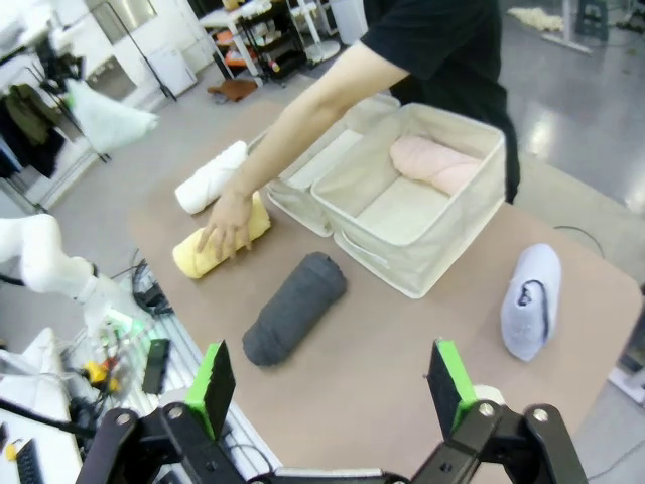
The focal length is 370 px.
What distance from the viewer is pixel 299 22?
296.3 centimetres

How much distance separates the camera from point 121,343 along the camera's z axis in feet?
2.934

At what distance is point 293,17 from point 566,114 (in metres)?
2.327

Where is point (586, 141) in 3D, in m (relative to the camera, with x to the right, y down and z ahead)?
(1.503, -0.628, 1.691)

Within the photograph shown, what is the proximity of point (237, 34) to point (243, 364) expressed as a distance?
114.32 inches

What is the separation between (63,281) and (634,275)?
2056mm

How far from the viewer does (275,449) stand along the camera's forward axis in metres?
0.512

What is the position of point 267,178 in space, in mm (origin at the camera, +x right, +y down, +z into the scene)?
(-106, -125, 634)

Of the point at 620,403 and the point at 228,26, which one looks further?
the point at 228,26

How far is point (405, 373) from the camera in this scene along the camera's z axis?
0.522 metres

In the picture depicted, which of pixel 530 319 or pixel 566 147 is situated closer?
pixel 530 319

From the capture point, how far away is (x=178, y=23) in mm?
3381

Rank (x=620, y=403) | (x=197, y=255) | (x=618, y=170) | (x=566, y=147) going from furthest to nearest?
1. (x=566, y=147)
2. (x=618, y=170)
3. (x=620, y=403)
4. (x=197, y=255)

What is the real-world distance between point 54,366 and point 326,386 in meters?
0.931

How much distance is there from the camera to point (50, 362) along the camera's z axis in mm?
888

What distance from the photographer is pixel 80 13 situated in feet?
8.567

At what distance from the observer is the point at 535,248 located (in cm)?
51.9

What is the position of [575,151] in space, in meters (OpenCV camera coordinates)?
(1.398, -0.551, 1.679)

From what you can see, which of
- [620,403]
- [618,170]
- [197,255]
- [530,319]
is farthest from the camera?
[618,170]

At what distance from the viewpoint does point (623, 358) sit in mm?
1057

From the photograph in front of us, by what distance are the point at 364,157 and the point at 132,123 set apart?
0.479 meters

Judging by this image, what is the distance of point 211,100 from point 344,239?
3267mm

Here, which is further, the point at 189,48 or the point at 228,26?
the point at 189,48
